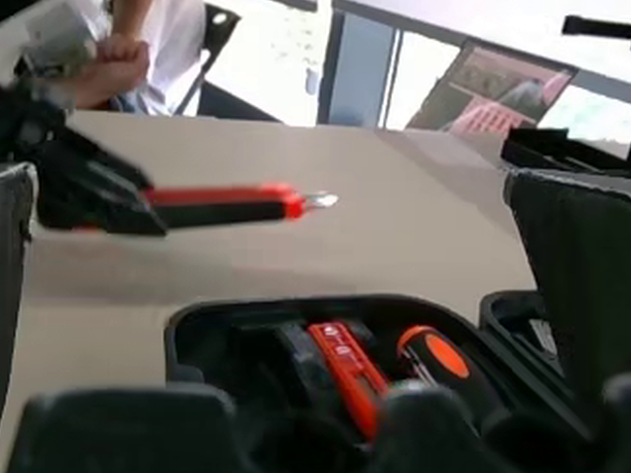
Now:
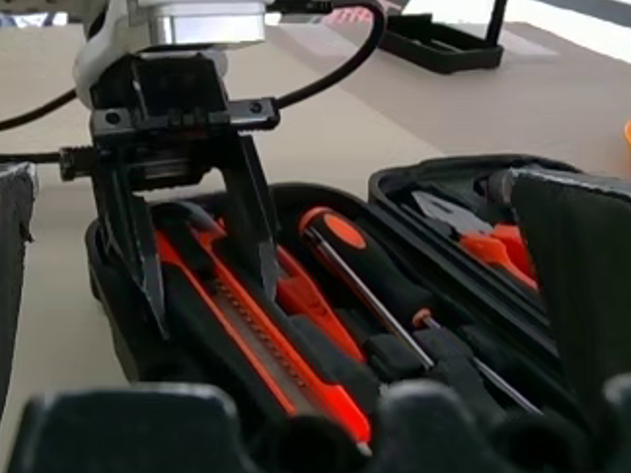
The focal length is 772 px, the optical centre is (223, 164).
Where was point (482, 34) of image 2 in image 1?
[622, 154]
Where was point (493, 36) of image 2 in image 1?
out of view
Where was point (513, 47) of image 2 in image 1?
out of view
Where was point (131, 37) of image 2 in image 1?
moved
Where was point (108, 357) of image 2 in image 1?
hidden
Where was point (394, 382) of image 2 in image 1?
out of view
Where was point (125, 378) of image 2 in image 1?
out of view
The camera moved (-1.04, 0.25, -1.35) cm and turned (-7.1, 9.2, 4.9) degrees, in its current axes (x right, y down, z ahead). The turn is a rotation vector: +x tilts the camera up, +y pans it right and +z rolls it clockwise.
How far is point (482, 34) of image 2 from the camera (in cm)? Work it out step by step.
In image 1: (622, 154)
Lens distortion: small
Without the rotation = (622, 154) rotated by (7.1, -9.2, -4.9) degrees = (473, 34)
Parallax in x = 473 − 482 = -9 px, too small to triangulate
Depth ≈ 86.3 cm
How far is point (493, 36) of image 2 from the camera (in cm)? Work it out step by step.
In image 1: out of view, so can't triangulate
Depth ≈ 76.4 cm
